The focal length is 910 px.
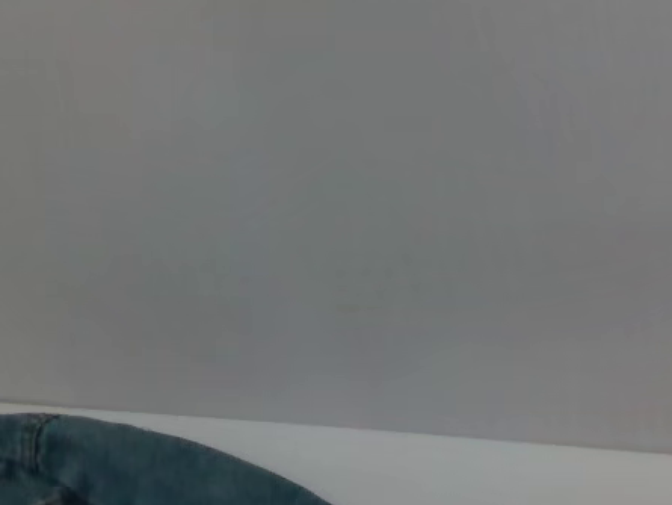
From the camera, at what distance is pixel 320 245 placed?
406mm

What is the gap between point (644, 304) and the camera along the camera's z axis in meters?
0.347

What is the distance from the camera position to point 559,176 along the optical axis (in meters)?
0.335

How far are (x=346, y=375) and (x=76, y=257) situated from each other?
162 mm

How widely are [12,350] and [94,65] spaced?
0.237 m

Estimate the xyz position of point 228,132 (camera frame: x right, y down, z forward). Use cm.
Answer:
(-4.7, -5.2, 39.5)

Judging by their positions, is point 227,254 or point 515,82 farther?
point 227,254

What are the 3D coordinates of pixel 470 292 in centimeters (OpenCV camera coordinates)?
(5.6, 1.7, 38.2)

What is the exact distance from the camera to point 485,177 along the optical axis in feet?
1.145

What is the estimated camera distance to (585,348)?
1.214ft

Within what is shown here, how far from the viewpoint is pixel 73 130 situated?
44.0cm

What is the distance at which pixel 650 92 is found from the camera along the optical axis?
303 millimetres

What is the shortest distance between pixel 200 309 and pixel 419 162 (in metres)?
0.163

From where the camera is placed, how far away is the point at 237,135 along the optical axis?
15.52 inches

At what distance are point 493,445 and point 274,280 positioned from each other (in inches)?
4.90

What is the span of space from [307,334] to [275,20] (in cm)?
15.7

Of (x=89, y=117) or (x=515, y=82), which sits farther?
(x=89, y=117)

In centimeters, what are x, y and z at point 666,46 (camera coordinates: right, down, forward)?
(10.6, -6.6, 29.2)

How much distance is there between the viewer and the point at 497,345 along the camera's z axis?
0.390 m

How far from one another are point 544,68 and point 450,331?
13.1 cm

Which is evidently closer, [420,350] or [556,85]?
[556,85]
